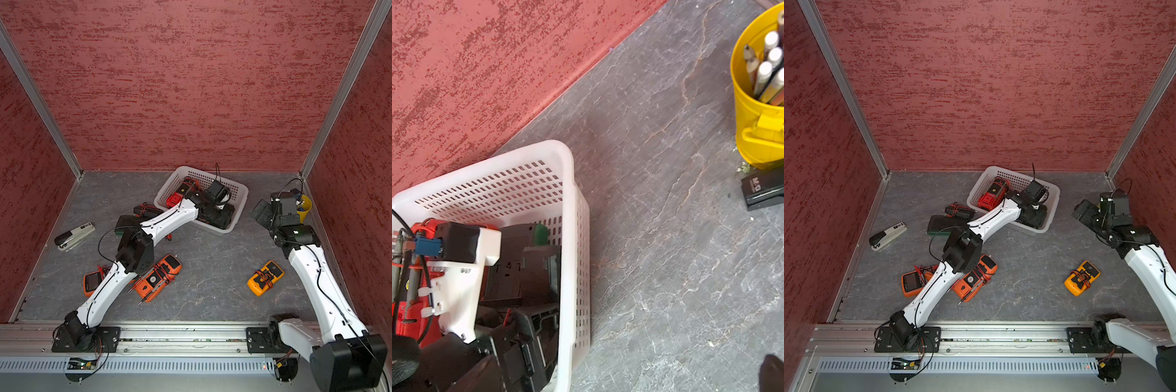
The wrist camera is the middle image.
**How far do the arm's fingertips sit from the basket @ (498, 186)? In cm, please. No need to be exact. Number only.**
34

